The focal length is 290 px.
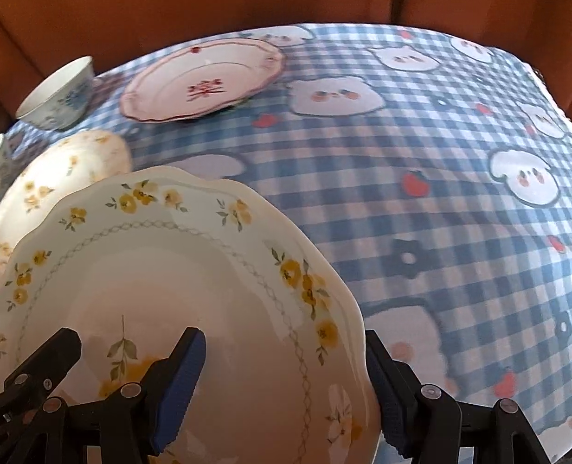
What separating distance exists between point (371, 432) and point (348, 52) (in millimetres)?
397

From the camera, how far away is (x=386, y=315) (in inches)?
6.14

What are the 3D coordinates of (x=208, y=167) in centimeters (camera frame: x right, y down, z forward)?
(-6.1, -5.2, 21.6)

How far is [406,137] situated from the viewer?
230mm

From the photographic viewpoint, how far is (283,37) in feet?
1.15

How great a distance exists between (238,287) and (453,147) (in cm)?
23.1

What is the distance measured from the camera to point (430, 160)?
8.48 inches

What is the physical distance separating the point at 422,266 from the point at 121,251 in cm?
17.7

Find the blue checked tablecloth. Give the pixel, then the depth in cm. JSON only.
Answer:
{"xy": [443, 175], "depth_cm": 20.6}

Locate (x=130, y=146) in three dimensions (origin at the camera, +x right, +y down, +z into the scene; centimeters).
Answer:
(-15.3, -8.9, 24.5)

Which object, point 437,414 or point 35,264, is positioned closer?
point 437,414

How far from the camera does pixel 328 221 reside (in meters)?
0.19

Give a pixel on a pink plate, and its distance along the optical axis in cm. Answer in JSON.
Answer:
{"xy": [206, 78], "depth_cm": 28.4}

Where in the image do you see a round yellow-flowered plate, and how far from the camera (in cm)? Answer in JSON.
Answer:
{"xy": [62, 166], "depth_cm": 21.3}

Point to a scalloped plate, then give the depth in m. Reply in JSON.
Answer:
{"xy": [188, 268], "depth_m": 0.124}

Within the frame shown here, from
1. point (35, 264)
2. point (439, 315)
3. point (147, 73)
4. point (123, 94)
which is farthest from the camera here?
point (147, 73)

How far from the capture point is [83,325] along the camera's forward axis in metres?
0.12

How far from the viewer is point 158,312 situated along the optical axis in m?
0.12

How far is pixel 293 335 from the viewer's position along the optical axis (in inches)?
4.06

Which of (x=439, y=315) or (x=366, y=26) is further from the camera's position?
(x=366, y=26)

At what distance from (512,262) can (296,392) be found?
0.613ft
